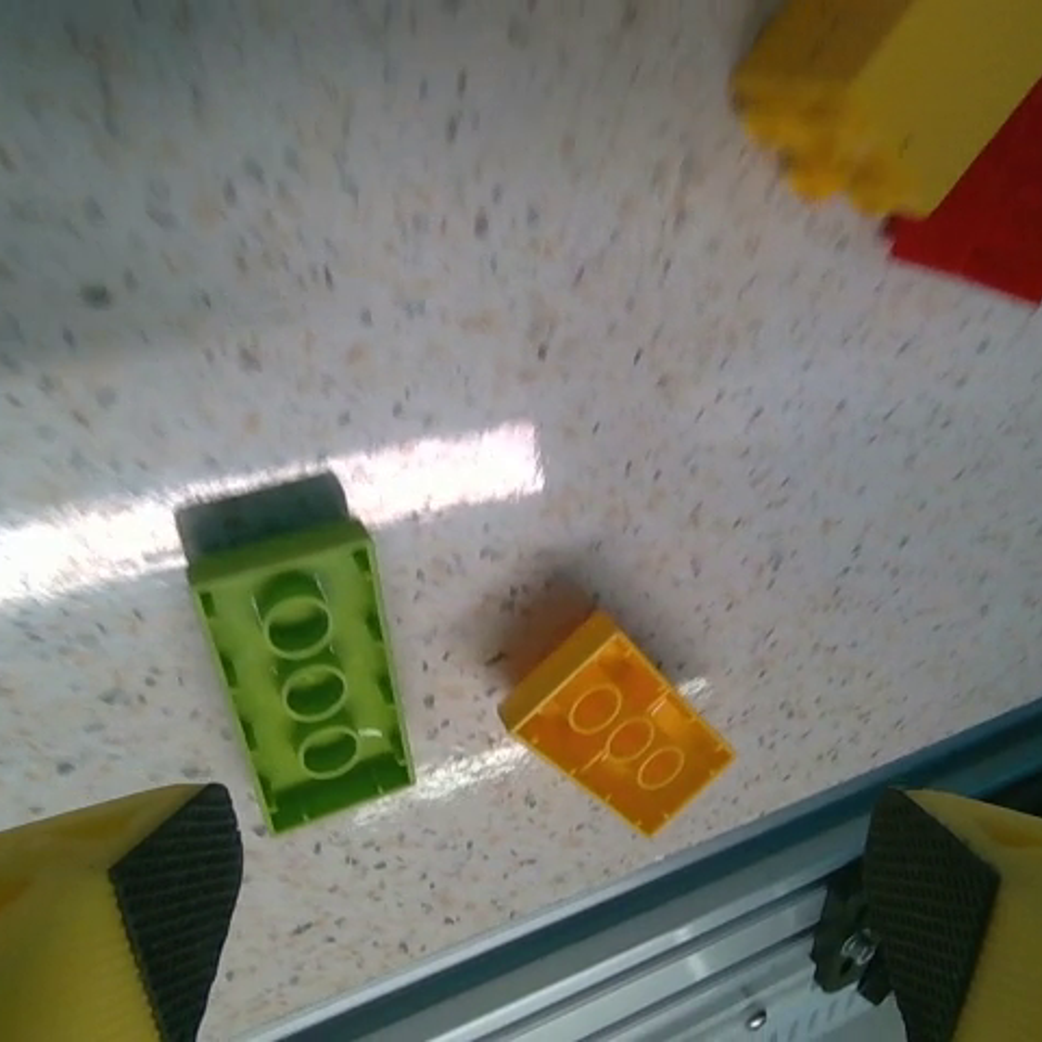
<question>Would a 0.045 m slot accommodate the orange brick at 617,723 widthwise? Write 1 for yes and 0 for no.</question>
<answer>1</answer>
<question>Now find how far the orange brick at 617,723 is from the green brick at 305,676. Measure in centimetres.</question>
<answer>Roughly 7.2 cm.</answer>
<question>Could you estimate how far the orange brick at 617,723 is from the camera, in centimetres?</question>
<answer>I'd estimate 19.1 cm.</answer>
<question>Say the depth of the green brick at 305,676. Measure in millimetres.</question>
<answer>Roughly 159 mm from the viewpoint.</answer>
